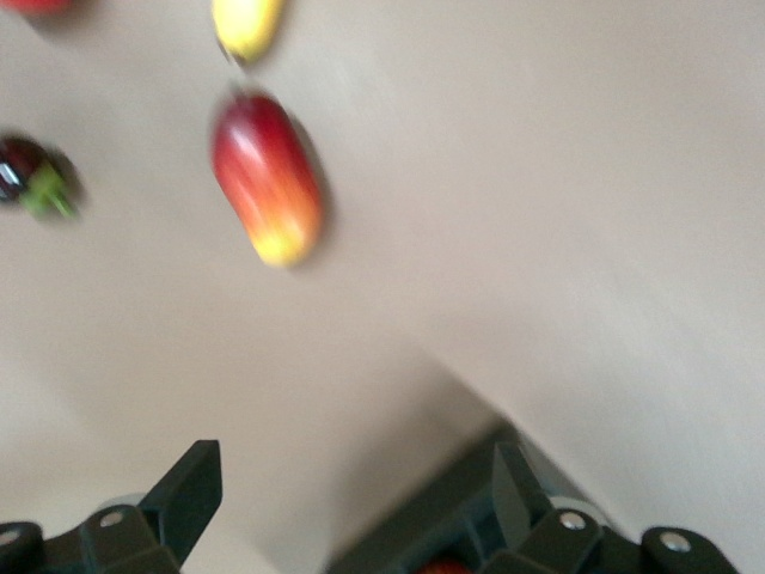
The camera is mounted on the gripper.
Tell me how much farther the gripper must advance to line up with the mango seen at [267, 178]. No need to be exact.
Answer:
Close to 6 in.
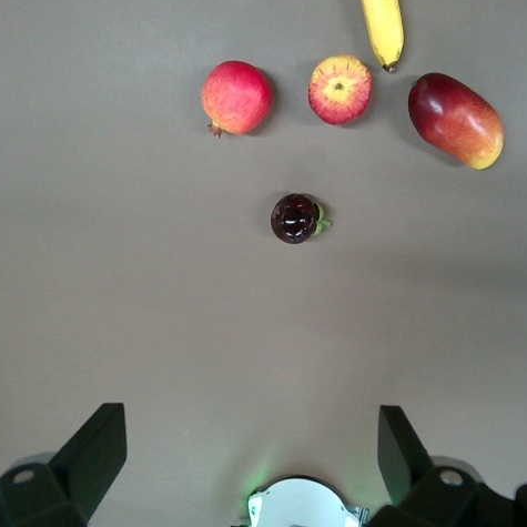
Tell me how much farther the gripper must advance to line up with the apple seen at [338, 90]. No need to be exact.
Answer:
Close to 12 in.
